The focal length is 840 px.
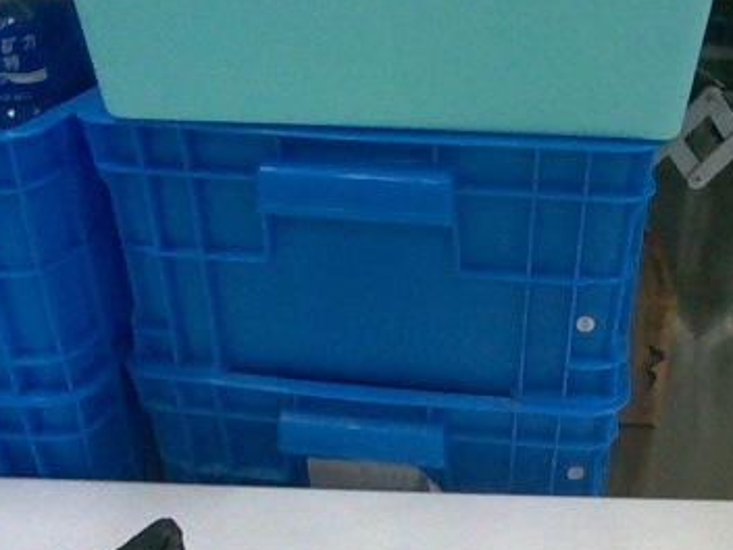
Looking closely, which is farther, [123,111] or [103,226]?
[103,226]

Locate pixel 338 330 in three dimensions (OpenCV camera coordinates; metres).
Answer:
(-0.016, 0.033, 0.496)

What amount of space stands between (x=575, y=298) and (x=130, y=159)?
25.3 cm

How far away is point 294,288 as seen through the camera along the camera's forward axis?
19.23 inches

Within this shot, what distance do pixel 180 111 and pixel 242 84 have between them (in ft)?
0.122

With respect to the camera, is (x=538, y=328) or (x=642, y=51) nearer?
(x=642, y=51)

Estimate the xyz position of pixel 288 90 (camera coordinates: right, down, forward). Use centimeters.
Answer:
(-3.7, -9.0, 43.1)

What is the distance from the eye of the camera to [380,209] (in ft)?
1.452

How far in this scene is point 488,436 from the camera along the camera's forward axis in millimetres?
501

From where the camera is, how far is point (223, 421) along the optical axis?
532 mm

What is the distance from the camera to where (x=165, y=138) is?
0.461 metres

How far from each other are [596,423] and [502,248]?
12.7 centimetres

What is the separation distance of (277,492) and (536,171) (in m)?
0.239

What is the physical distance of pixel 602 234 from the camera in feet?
1.443

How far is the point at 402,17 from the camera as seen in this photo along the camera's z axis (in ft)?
1.329

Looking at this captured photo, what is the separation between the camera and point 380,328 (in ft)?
1.608

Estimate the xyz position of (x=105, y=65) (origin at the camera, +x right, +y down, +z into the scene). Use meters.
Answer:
(-0.128, -0.103, 0.444)

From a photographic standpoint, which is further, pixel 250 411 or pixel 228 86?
pixel 250 411

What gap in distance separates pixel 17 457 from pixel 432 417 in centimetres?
25.6

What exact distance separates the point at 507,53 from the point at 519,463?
0.246m

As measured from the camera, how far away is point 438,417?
500 mm
